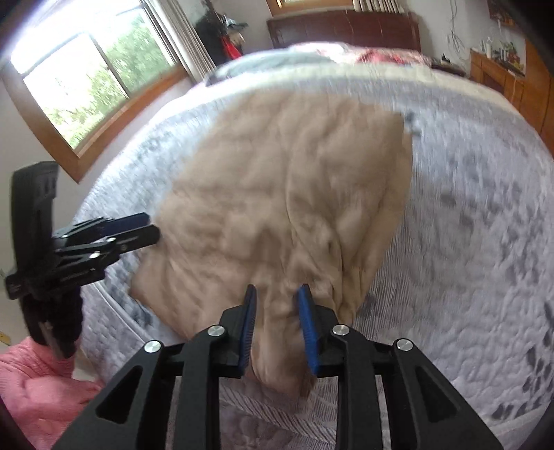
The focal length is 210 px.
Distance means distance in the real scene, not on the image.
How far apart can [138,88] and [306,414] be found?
2.156 meters

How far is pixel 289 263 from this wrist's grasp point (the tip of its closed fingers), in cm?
2.1

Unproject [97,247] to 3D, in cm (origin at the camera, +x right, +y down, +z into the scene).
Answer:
(-15.3, 0.9, 13.2)

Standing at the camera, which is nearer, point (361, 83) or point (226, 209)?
point (226, 209)

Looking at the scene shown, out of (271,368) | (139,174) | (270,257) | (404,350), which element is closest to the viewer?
(404,350)

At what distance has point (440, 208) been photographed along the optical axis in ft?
0.600

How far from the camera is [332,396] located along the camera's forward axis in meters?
0.141

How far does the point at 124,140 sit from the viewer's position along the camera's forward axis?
119.8 cm

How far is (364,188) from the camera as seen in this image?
0.472ft

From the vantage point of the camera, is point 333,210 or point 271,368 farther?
point 333,210

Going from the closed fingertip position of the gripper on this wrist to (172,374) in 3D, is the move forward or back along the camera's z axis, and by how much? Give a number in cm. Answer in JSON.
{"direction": "back", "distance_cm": 6.8}

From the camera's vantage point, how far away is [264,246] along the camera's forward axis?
138 millimetres

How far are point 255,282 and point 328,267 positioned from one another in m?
0.047

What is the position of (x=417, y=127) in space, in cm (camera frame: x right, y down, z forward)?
(22.3, -17.4, 25.0)

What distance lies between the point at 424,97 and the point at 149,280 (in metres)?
0.545

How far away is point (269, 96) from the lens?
0.218 m

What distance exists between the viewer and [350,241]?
0.138m

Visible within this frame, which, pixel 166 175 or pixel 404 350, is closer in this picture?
pixel 404 350

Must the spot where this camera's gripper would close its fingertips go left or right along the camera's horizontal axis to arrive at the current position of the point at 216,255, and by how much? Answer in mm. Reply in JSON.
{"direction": "left", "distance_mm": 45}

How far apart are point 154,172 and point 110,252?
347 mm

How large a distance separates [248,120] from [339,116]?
0.331ft

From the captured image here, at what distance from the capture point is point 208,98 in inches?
24.19

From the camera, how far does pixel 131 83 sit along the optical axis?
1.118 metres

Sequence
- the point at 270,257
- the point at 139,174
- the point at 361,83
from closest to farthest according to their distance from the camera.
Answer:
the point at 270,257 < the point at 361,83 < the point at 139,174

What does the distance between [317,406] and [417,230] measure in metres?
0.193

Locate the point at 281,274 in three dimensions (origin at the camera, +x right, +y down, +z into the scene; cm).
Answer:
(0.3, 2.3, 13.0)

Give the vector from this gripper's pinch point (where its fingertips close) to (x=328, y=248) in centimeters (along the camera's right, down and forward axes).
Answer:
(3.2, -2.9, 0.5)
